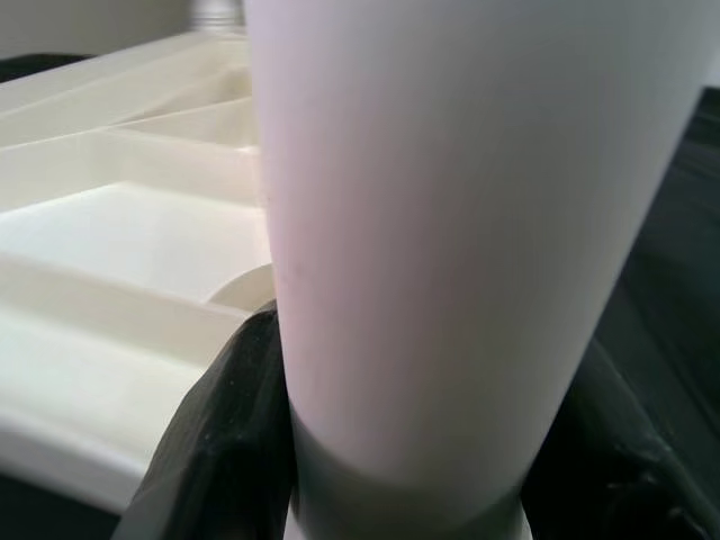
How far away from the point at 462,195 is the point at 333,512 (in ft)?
0.15

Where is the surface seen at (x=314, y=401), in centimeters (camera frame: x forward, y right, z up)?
(5.8, -0.6, -1.7)

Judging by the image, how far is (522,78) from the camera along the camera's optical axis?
42 millimetres

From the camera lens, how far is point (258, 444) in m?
0.06

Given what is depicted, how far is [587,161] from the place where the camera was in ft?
0.15

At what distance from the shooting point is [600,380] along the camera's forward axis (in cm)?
5.9

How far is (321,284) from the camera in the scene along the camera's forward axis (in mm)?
52

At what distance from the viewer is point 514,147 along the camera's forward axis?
46 mm

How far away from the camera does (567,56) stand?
0.136 ft

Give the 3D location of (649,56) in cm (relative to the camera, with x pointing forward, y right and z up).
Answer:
(4.2, 2.7, 1.9)

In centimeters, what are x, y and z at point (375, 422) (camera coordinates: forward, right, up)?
(5.4, 0.2, -1.9)

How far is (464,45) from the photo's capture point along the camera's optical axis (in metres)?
0.04

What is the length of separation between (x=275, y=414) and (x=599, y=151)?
0.05 m

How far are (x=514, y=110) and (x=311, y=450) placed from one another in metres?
0.05

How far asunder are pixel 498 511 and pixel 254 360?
39 mm

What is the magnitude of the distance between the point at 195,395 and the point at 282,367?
12mm

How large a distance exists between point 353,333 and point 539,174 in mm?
26

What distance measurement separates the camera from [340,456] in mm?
58
